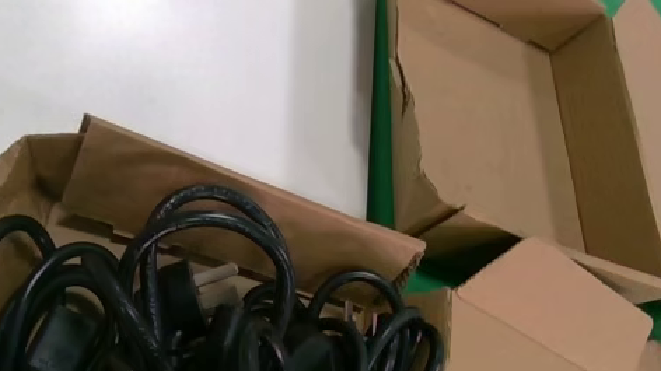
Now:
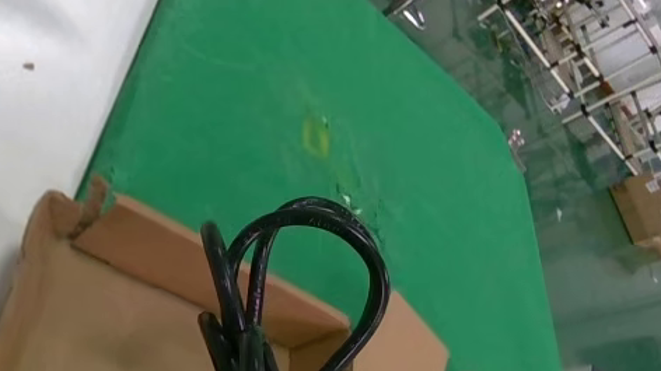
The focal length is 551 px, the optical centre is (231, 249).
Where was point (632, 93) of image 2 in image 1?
out of view
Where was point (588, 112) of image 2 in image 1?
out of view
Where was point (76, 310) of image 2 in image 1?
[407, 12]
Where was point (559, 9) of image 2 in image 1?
out of view
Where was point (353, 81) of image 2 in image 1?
out of view
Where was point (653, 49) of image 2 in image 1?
out of view
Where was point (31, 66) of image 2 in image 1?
out of view
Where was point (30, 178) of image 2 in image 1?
out of view
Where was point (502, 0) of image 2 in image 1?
out of view
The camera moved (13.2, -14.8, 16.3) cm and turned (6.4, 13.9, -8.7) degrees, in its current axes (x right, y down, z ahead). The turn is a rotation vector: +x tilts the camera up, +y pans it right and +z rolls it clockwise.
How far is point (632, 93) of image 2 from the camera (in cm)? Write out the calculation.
In image 1: out of view, so can't triangulate
Depth by eye ≈ 436.9 cm
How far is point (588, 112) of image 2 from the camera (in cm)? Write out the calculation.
In image 1: out of view, so can't triangulate
Depth by eye ≈ 433.8 cm
